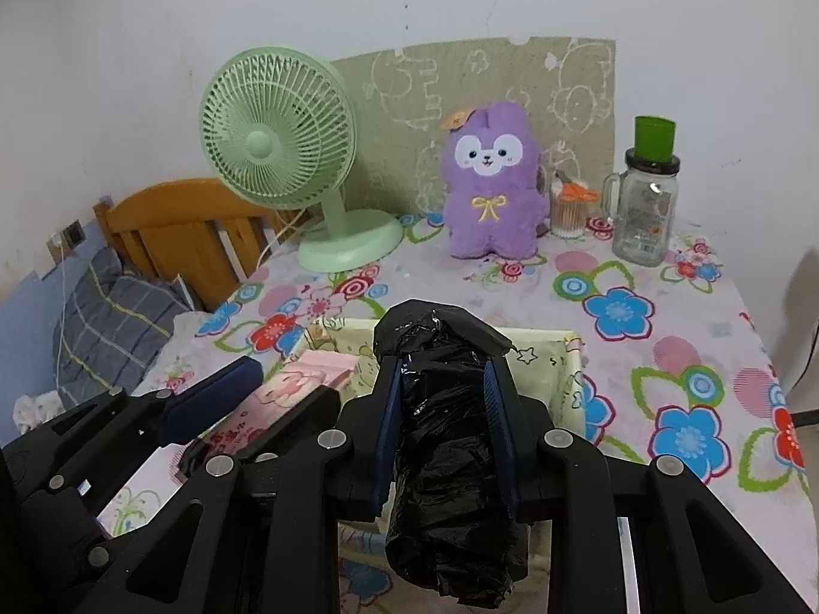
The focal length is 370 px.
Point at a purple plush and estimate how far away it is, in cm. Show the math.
Location: (494, 209)
Edge pixels: (446, 184), (535, 179)
Span in pixels = √((535 − 446)² + (184 − 179)²) = 89 px
Actual span ≈ 12.0 cm
Distance = focal length × actual span / span in pixels = 370 × 12.0 / 89 = 49.9 cm
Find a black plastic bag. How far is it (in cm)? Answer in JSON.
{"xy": [454, 540], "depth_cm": 7.8}
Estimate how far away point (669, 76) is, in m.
0.407
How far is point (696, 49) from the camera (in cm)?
36.7
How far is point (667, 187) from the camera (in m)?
0.375
